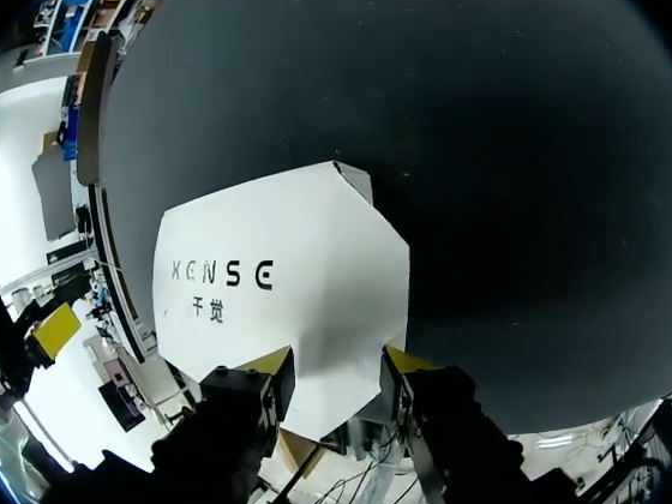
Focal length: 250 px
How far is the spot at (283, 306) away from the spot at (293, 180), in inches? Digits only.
2.7
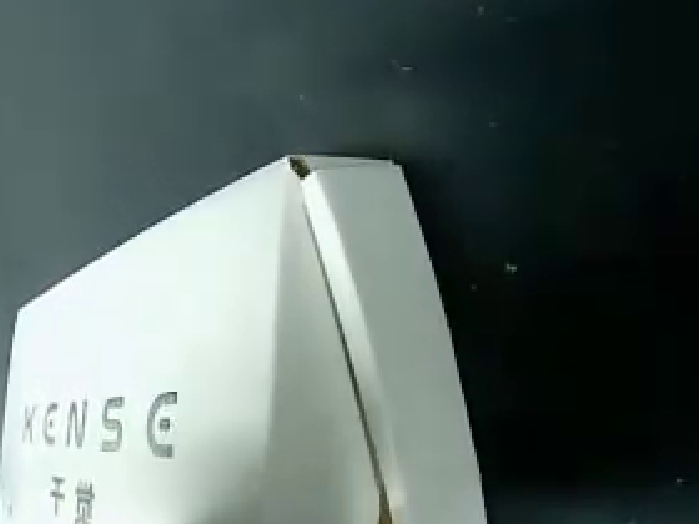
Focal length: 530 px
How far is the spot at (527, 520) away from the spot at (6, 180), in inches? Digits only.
13.0
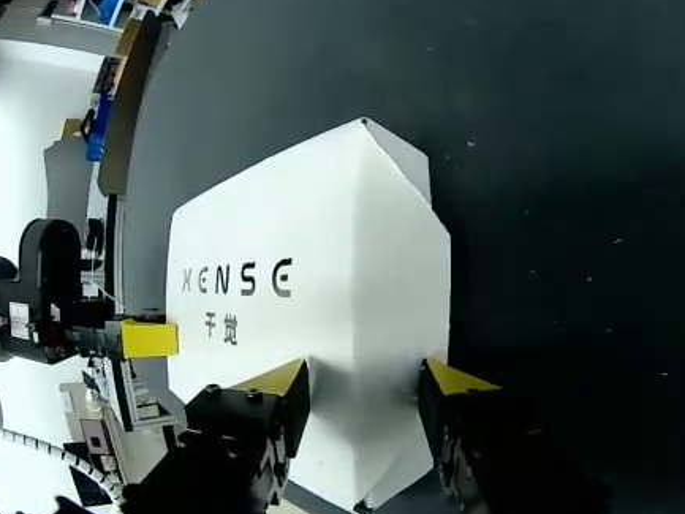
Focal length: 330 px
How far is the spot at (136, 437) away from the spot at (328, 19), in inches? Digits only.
141.4
